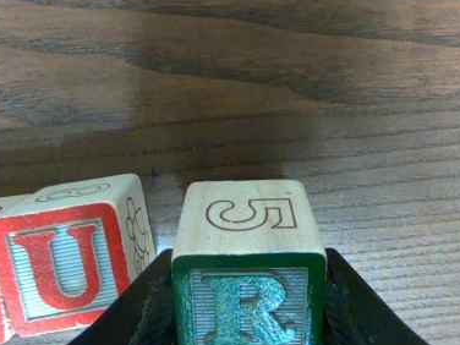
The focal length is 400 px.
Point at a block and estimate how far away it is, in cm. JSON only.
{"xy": [248, 258], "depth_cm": 7.6}
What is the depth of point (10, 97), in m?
0.117
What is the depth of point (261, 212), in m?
0.089
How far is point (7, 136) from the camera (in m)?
0.118
